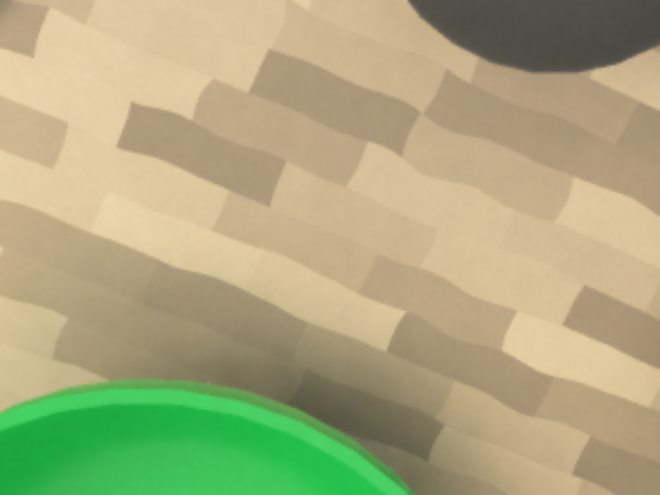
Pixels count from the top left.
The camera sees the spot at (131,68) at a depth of 28 cm.
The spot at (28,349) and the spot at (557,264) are 12 cm apart.
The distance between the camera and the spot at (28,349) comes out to 30 cm.
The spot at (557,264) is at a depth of 28 cm.
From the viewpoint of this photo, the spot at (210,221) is 29 cm away.
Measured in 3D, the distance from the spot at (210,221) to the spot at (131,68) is 4 cm.
